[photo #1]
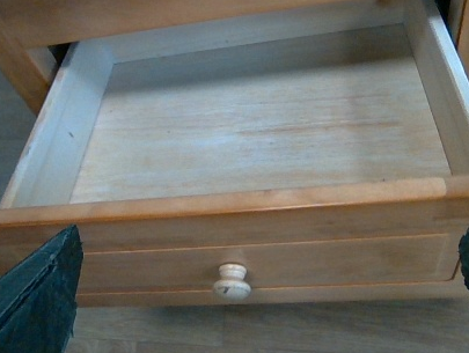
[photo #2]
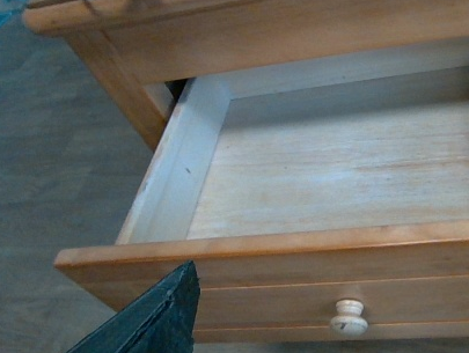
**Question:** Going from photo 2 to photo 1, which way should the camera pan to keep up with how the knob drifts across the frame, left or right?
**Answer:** Left

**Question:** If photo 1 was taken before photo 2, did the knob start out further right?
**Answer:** No

